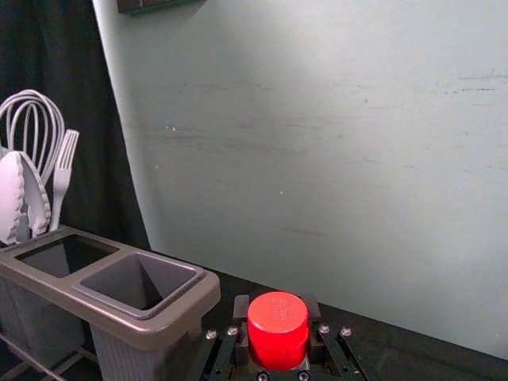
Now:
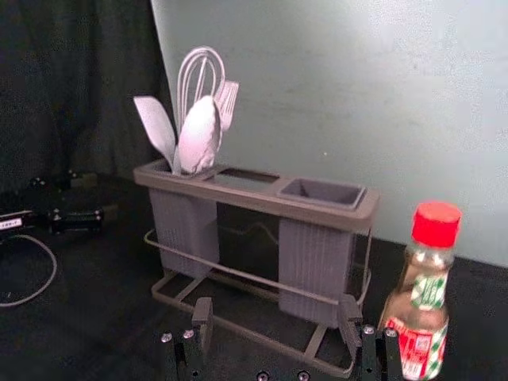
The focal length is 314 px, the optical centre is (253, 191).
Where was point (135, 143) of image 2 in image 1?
[89, 181]
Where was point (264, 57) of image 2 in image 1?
[215, 92]
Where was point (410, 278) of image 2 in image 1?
out of view
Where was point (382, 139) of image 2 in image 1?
[339, 177]
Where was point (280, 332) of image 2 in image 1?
out of view
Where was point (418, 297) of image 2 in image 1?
out of view
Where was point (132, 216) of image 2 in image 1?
hidden
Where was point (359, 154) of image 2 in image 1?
[316, 193]
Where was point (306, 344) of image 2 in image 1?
out of view
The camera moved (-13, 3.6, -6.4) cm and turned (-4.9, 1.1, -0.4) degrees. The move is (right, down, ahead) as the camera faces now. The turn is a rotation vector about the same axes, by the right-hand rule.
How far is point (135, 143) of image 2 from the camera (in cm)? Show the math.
Match in image 1: (89, 181)
Lens distortion: small
With the camera's turn undone = (89, 181) rotated by (4.9, -1.1, 0.4) degrees = (80, 153)
Shift in x = 80 - 135 = -55 px
Pixels from centre = 80 - 253 = -173 px
Depth = (focal length · move right - pixels from centre · move ahead) / shift = (314 · (-13) - (-173) · (-6.4)) / (-55) = (-4082 - 1107.2) / (-55) = -5189.2 / (-55) = 94.3 cm
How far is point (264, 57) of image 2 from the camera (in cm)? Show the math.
Match in image 1: (215, 92)
Lens distortion: small
With the camera's turn undone = (215, 92) rotated by (4.9, -1.1, 0.4) degrees = (208, 61)
Shift in x = 208 - 264 = -56 px
Pixels from centre = 208 - 253 = -45 px
Depth = (focal length · move right - pixels from centre · move ahead) / shift = (314 · (-13) - (-45) · (-6.4)) / (-56) = (-4082 - 288) / (-56) = -4370 / (-56) = 78.0 cm
